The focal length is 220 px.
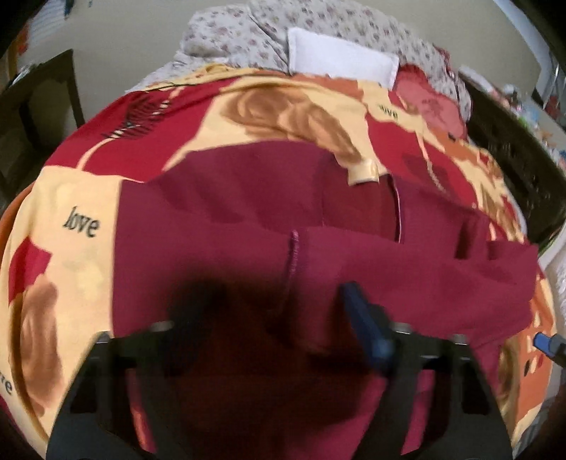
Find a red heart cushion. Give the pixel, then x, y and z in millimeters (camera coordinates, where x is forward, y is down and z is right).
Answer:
(435, 102), at (587, -510, 613)

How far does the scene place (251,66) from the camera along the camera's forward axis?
0.58 metres

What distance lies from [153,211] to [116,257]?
3.8cm

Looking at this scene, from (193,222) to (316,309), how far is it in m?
0.09

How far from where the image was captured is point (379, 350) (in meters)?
0.07

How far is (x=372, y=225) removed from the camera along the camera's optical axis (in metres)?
0.16

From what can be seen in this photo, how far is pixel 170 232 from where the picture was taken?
121 millimetres

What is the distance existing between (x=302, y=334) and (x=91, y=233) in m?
0.19

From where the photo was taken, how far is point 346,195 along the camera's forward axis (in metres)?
0.17

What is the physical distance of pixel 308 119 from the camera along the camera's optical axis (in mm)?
268

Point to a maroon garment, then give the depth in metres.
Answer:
(230, 198), 0.145 metres

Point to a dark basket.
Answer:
[513, 159]

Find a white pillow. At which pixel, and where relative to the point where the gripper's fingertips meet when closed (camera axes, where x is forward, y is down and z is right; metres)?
(339, 56), offset (0.394, -0.606, 0.195)

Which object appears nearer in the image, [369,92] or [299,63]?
[369,92]

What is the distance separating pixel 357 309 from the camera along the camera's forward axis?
0.287ft

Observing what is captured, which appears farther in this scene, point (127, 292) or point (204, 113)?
point (204, 113)

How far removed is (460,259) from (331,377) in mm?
169

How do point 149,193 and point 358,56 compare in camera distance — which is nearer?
point 149,193

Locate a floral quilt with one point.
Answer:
(230,35)

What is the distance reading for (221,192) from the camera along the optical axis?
0.14 meters

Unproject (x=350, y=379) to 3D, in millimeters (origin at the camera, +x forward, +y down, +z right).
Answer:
(104, 88, 42)

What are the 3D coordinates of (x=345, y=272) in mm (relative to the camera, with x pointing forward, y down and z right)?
(118, 23, 37)
